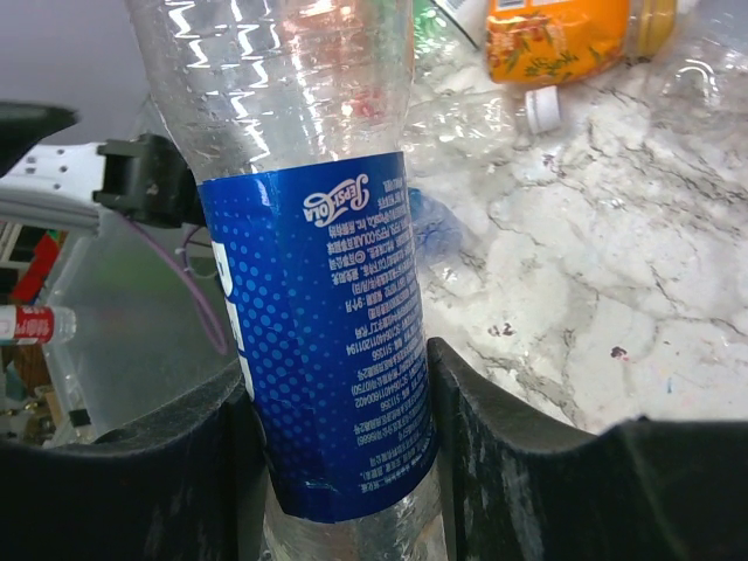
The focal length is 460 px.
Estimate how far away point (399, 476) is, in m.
0.098
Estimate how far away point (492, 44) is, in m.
0.316
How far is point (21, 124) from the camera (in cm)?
15.9
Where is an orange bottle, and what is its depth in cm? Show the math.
Pixel: (544, 41)
Endpoints: (487, 42), (663, 42)
Size in the image = 663 − 487 = 176 px
True size ≈ 11.0 cm
Distance = focal length × true size / size in the image = 460 × 11.0 / 176 = 28.8 cm
